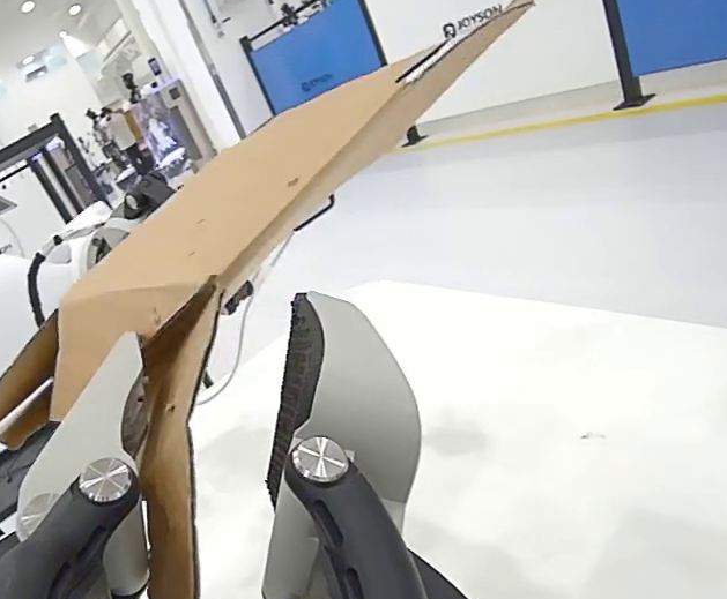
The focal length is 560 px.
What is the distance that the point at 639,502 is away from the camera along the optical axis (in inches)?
13.73

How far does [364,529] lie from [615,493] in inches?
12.88

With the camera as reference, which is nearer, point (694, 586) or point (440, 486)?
point (694, 586)

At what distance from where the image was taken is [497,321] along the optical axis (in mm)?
560

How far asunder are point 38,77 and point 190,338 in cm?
577.7

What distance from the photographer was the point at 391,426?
99mm

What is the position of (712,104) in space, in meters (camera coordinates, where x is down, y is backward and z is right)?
(-0.819, -2.655, 1.445)

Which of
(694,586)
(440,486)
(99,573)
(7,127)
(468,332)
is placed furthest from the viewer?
(7,127)

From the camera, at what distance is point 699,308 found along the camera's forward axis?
1600mm

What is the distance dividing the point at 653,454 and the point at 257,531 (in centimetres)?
27.9

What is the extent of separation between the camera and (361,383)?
0.334 ft

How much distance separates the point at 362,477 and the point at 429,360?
46.4 centimetres

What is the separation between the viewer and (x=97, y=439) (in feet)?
0.287

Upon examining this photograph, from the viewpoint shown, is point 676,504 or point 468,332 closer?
point 676,504

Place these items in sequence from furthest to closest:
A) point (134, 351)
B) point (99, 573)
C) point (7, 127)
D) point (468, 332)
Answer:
point (7, 127) > point (468, 332) > point (134, 351) > point (99, 573)

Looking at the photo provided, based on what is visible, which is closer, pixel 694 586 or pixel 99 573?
pixel 99 573

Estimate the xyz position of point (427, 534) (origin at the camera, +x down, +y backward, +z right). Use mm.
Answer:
(156, -374, 39)

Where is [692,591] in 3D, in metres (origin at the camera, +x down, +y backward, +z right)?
(0.144, -0.295, 0.160)

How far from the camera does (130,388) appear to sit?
3.94 inches

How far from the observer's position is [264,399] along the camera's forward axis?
0.589 metres

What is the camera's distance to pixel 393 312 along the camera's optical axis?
64.9 cm

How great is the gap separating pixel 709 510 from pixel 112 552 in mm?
348
